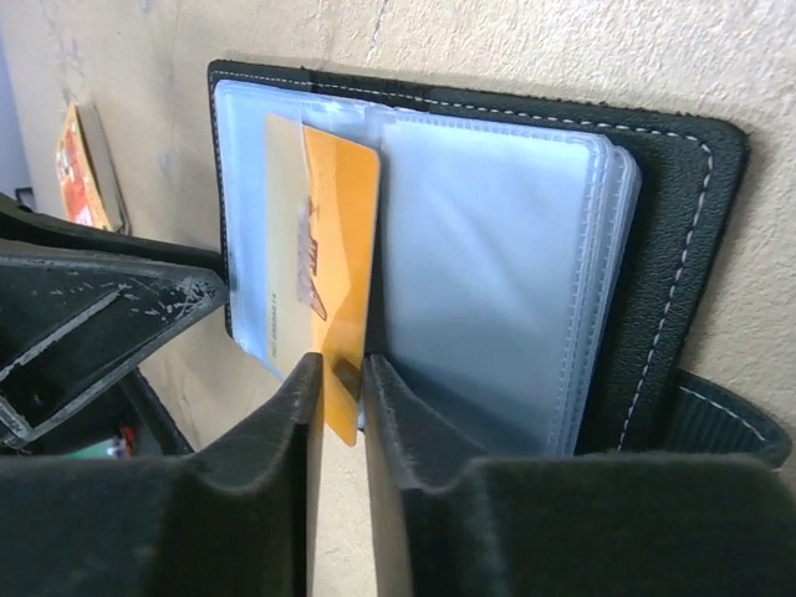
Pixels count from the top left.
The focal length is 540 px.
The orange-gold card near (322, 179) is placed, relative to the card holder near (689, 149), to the left in this shot.
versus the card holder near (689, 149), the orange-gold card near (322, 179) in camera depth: farther
